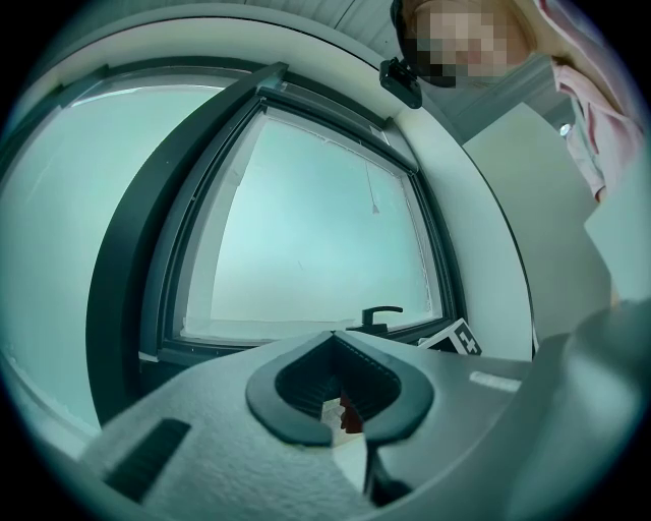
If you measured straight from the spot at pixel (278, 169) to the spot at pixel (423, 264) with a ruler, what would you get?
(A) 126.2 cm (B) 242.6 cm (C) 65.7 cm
C
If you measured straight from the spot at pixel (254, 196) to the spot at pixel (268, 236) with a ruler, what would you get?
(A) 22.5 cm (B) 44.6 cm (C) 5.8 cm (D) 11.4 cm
D
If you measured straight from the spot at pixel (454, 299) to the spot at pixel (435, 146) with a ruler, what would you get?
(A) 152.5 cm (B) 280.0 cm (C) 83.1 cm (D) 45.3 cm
C
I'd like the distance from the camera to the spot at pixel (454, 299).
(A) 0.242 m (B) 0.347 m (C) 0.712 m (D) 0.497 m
D
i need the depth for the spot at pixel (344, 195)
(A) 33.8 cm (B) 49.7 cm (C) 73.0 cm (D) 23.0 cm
B
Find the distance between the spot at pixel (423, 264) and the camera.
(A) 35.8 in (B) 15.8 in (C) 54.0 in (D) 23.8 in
D
